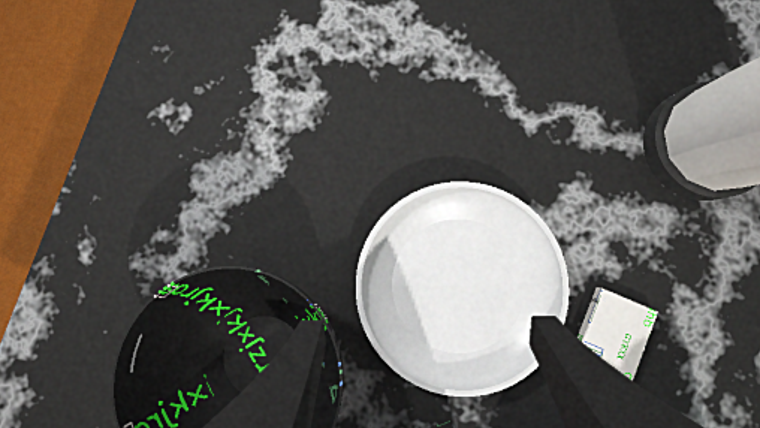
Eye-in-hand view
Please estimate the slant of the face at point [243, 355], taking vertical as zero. 90°.
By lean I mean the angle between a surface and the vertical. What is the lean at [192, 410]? 36°.
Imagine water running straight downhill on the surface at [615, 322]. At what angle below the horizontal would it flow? 0°.
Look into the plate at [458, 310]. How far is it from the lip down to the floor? 18 mm.
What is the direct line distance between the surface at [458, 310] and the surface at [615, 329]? 116 mm.
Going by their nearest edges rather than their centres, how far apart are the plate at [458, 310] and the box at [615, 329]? 22 mm.
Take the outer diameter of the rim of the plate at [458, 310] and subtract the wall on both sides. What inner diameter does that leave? 148 mm.
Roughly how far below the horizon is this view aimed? 83°.
